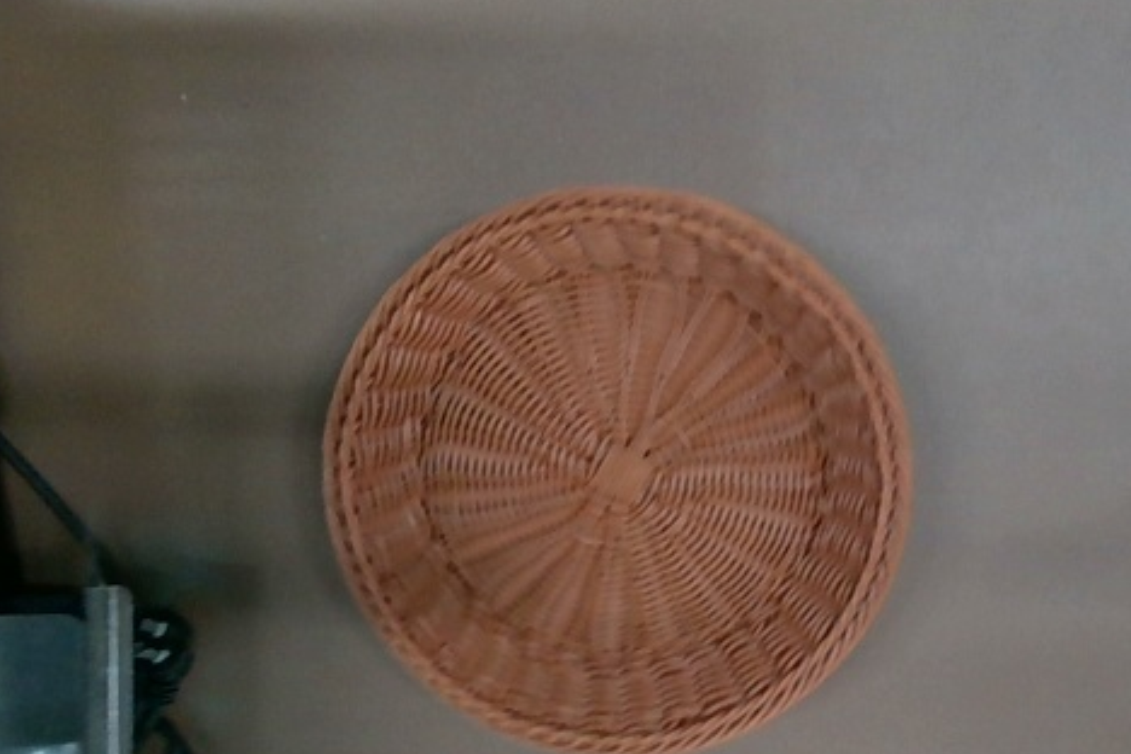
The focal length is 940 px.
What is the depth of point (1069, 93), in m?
0.482
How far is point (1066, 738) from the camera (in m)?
0.568
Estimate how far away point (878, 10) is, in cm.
47.2
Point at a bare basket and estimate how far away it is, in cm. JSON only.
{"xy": [615, 448], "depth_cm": 50.7}
